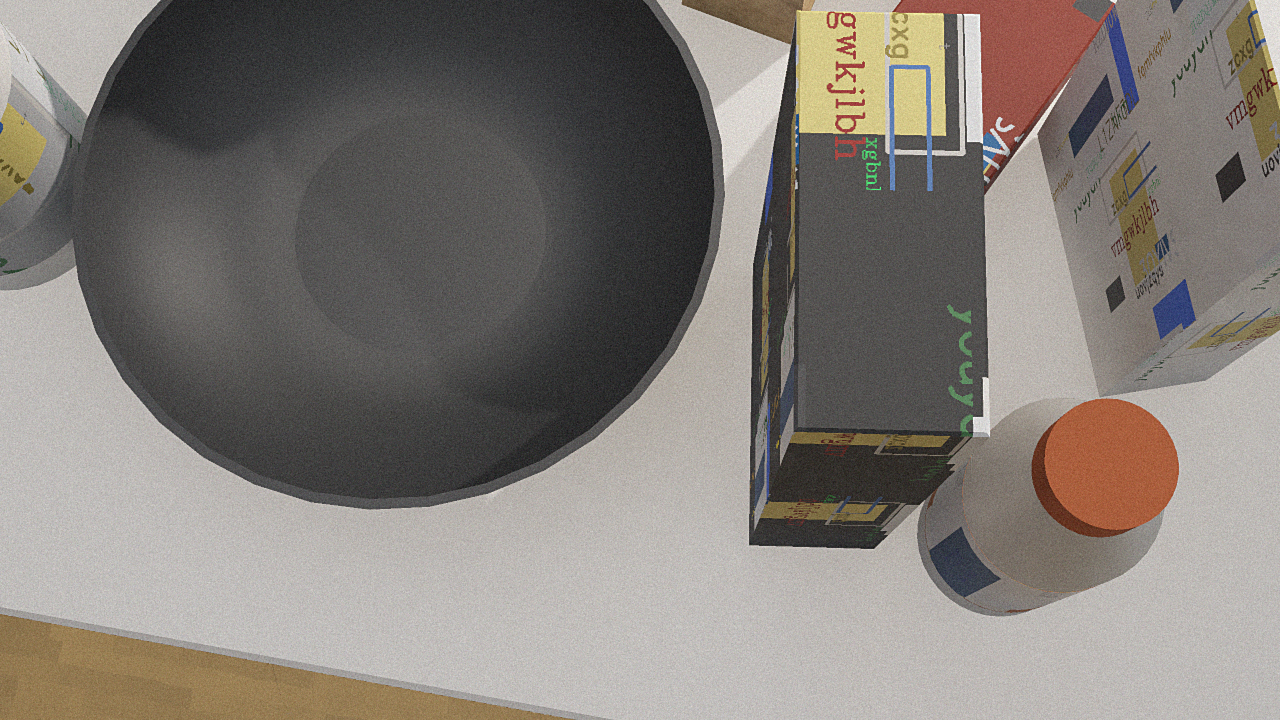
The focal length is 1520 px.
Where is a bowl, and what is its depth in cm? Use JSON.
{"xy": [396, 233], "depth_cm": 48.8}
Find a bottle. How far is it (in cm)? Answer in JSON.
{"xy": [1049, 505], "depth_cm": 34.9}
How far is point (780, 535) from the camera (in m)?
0.441
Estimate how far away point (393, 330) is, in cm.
48.0
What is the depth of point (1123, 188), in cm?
42.4
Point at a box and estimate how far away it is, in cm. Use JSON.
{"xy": [869, 279], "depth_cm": 30.3}
